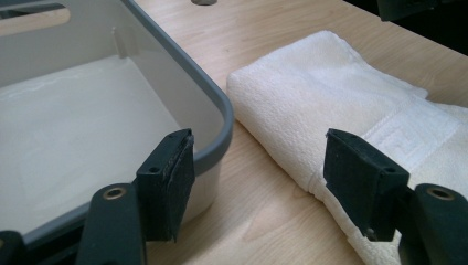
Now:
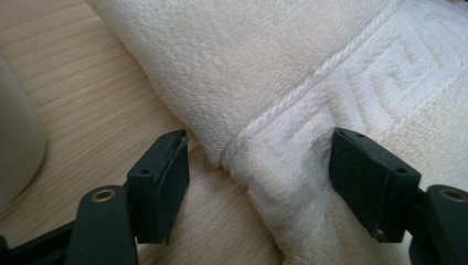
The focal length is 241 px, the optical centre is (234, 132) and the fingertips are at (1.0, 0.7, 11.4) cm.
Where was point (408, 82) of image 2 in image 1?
[409, 150]
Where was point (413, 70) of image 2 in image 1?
[410, 144]
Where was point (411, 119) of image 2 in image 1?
[414, 170]
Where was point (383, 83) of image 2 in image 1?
[393, 150]
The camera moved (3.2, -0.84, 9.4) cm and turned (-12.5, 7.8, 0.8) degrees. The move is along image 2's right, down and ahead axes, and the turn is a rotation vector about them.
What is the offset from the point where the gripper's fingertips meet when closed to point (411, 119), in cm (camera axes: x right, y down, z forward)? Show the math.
Same point in image 1: (414, 170)
Lens distortion: small
Corrected for the turn = (414, 170) rotated by (12.5, -7.8, -0.8) degrees = (366, 114)
Parallax in x = 366 - 411 = -45 px
Pixels from centre = 366 - 234 = 132 px
Depth = (focal length × move right - pixels from centre × move ahead) / parallax = (241 × 3.2 - 132 × 9.4) / (-45) = (771.2 - 1240.8) / (-45) = -469.6 / (-45) = 10.4 cm
Right of the camera = (x - centre x) × depth / focal length = (411 - 234) × 10.4 / 241 = 7.6 cm
Down from the camera = (y - centre y) × depth / focal length = (119 - 132) × 10.4 / 241 = -0.6 cm
Offset = (right, down, depth) - fingertips = (7.6, -0.6, 10.4) - (1.0, 0.7, 11.4) = (6.6, -1.3, -1.0) cm
Between the fingers? no
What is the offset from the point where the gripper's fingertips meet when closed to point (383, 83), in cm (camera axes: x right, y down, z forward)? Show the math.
Same point in image 1: (393, 150)
Lens distortion: small, but the parallax is too slight for a reliable depth
Depth by eye ≈ 11.3 cm
Right of the camera = (x - centre x) × depth / focal length = (383 - 234) × 11.3 / 241 = 7.0 cm
Down from the camera = (y - centre y) × depth / focal length = (83 - 132) × 11.3 / 241 = -2.3 cm
Offset = (right, down, depth) - fingertips = (7.0, -2.3, 11.3) - (1.0, 0.7, 11.4) = (6.0, -3.0, -0.1) cm
Between the fingers? no
